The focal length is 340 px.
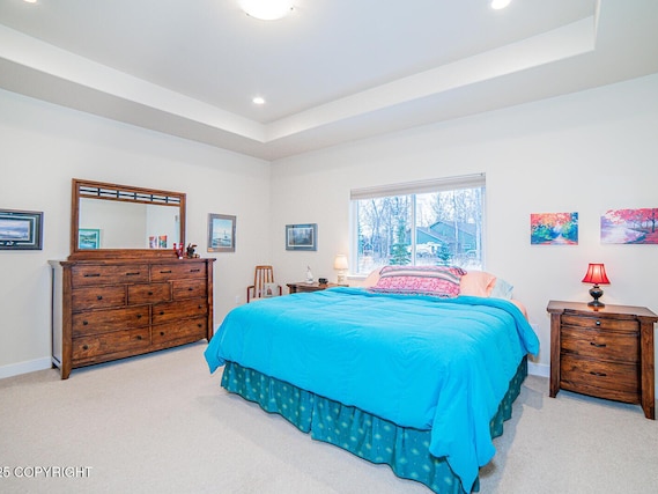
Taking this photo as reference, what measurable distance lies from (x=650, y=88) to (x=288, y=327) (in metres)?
3.52

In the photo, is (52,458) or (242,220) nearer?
(52,458)

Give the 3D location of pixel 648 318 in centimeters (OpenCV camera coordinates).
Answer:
(228, 51, 235)

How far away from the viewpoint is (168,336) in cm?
391

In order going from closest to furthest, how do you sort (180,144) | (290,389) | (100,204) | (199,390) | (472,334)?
(472,334), (290,389), (199,390), (100,204), (180,144)

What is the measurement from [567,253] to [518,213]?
22.4 inches

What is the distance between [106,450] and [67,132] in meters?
3.16

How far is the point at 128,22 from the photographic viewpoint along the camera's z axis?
8.54ft

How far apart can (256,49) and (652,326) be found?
147 inches

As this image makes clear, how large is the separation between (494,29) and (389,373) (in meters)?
2.66

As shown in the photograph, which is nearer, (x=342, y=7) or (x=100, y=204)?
(x=342, y=7)

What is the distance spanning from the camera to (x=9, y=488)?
1.73 metres

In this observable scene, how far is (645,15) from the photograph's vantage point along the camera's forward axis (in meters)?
2.05

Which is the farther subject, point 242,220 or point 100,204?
point 242,220

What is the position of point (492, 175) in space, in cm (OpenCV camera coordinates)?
(171, -75, 350)

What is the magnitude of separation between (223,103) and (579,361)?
435 cm

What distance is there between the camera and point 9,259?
3265mm

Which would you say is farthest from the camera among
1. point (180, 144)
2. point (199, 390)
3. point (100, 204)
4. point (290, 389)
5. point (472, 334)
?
point (180, 144)

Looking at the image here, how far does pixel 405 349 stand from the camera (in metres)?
1.74

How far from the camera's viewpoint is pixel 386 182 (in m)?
4.28

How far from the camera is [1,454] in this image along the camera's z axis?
78.9 inches

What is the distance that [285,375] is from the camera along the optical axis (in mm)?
2241

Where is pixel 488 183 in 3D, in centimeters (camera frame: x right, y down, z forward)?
(168, -67, 352)
